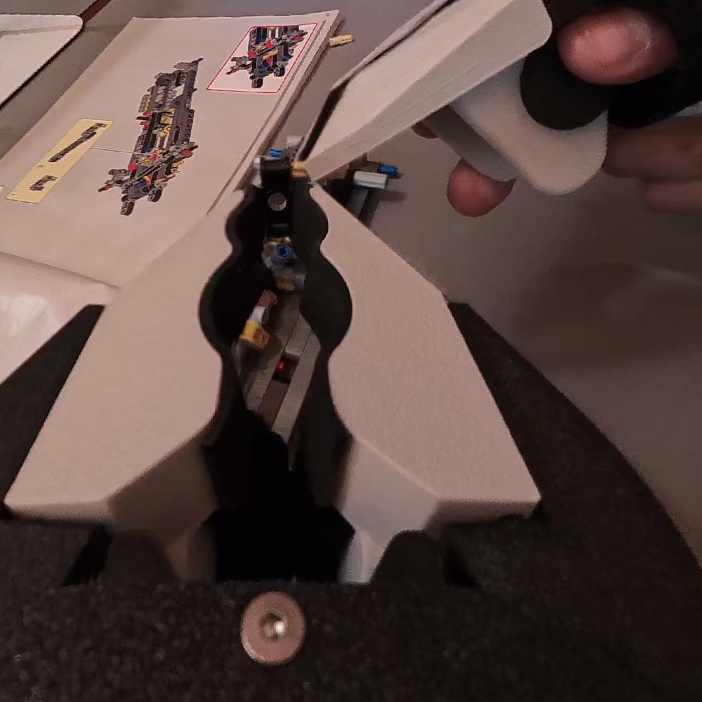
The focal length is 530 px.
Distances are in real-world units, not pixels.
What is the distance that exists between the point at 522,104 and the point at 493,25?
0.03 metres

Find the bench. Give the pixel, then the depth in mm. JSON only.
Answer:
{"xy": [540, 283], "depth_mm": 231}

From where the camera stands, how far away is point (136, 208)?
0.922ft

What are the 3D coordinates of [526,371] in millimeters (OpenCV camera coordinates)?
(26, 2, 89)

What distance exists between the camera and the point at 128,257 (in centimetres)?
26.4

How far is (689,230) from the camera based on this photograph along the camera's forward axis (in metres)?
0.23

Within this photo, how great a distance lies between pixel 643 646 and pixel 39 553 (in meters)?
0.06

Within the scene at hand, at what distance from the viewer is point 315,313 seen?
0.352 feet

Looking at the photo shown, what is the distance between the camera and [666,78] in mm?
122

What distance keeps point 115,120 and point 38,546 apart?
0.35 metres

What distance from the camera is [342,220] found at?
0.12 m

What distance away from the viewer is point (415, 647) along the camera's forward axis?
55mm

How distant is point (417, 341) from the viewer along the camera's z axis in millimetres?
92

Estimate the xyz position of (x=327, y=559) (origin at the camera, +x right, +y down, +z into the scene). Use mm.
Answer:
(-10, 67, 195)
